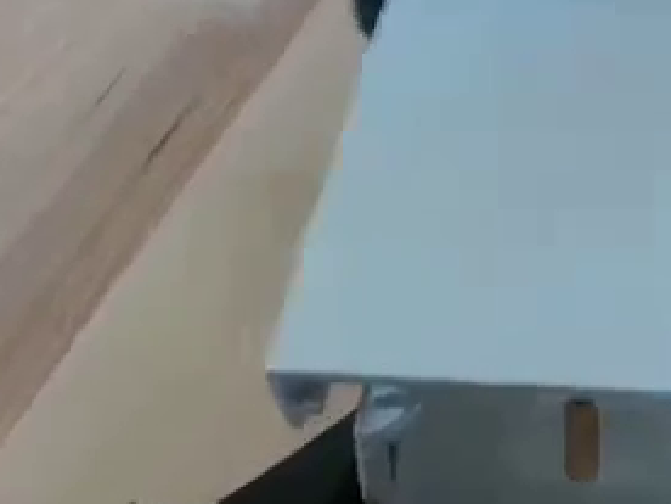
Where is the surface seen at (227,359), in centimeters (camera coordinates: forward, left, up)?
(13.7, 1.7, -1.8)

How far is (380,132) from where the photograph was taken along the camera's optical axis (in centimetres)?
8.9

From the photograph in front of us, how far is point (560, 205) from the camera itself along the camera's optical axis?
0.078 metres

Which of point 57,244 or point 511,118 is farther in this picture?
point 57,244

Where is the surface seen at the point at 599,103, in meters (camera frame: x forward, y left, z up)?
(0.087, -0.030, 0.017)

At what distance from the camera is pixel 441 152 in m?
0.086

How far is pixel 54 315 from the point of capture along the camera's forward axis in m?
0.149

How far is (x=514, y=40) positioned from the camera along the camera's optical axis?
9.7cm

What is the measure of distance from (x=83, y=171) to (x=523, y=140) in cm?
11.1

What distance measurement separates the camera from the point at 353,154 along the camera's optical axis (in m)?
0.087

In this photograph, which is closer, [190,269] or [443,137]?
[443,137]

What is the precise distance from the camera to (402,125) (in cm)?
8.9

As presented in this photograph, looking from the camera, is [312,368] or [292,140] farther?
[292,140]

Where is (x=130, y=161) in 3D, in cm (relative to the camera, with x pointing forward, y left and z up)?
(17.1, 4.0, 1.8)

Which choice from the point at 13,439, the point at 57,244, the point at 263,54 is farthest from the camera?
the point at 263,54

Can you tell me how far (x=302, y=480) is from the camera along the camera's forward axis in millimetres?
82

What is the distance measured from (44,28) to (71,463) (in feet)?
0.379

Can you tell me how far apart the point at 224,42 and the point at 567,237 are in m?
0.134

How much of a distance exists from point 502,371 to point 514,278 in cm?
1.0

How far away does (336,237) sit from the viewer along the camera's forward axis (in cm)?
7.9

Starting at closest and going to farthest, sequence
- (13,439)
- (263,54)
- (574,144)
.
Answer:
(574,144) < (13,439) < (263,54)

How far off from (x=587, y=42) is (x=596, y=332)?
0.044m
